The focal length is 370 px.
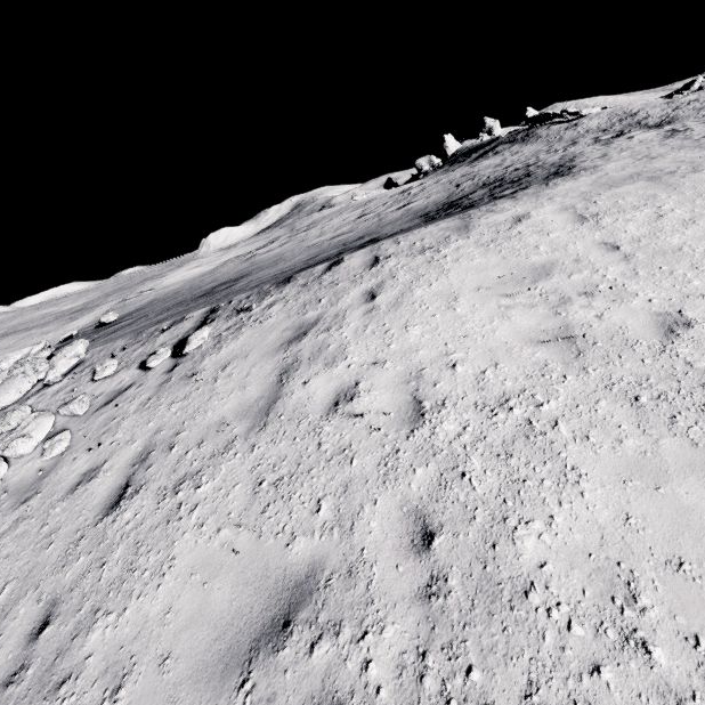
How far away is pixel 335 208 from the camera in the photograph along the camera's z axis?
2922cm

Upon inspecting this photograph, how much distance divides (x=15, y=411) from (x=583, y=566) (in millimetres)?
9823

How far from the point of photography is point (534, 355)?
15.1ft

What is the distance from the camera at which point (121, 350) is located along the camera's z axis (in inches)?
341

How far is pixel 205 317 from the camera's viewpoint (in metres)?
8.46

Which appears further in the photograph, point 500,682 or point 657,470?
point 657,470

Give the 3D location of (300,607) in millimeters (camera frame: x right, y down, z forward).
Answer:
(-445, 2176, 3079)

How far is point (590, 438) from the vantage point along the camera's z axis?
3520mm

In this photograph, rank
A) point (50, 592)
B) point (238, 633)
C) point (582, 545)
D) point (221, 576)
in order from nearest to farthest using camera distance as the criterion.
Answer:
1. point (582, 545)
2. point (238, 633)
3. point (221, 576)
4. point (50, 592)

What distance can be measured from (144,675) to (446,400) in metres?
3.82

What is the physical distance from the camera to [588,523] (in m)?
2.94

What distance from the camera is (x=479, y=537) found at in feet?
10.0

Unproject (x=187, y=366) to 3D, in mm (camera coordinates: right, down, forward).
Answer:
(-3168, 278, 6959)

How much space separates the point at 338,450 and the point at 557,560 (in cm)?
230

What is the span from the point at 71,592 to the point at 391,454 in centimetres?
384

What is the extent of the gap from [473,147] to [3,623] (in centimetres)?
4951

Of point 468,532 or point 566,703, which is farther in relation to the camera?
point 468,532

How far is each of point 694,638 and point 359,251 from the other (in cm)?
754

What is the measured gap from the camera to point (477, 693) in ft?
7.71

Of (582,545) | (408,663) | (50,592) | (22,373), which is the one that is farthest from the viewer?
(22,373)

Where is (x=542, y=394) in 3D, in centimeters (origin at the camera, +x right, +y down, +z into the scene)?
(212, 47, 410)

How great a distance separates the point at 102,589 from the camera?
3836 millimetres

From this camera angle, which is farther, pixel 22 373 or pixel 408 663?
pixel 22 373
